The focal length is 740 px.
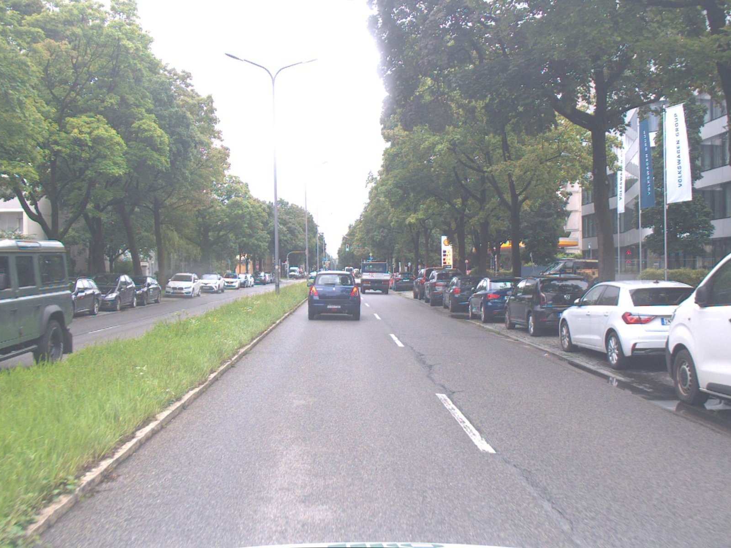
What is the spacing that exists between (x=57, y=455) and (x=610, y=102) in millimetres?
21413

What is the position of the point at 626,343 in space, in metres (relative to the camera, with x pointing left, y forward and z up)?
(-4.25, 12.17, -1.08)

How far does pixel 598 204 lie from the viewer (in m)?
20.4

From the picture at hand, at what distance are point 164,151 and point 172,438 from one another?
31.8 m

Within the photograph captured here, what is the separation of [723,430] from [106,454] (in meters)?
6.91

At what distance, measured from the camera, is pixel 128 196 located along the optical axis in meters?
40.5

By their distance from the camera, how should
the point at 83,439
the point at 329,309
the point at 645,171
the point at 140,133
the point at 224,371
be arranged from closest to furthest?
the point at 83,439
the point at 224,371
the point at 329,309
the point at 140,133
the point at 645,171

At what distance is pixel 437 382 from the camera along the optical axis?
10.4m

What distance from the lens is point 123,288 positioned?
33.3 m

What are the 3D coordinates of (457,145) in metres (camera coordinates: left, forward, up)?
(-3.83, 31.00, 5.15)

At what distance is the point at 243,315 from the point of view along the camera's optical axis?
1727 cm

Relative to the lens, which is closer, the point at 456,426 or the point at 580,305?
the point at 456,426

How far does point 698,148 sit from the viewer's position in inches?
1809

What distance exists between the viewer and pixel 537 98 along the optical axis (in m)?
17.4

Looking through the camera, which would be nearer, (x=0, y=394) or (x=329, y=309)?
(x=0, y=394)

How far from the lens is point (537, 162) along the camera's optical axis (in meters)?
26.6

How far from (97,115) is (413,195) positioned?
57.2 ft

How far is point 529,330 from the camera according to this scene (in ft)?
59.2

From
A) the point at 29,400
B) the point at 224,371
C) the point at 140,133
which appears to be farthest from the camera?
the point at 140,133

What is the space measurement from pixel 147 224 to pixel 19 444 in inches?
2364

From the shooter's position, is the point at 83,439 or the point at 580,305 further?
the point at 580,305

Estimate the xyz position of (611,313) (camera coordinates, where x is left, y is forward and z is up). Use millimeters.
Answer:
(-4250, 12876, -646)

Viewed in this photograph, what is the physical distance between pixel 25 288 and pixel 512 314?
1372 centimetres
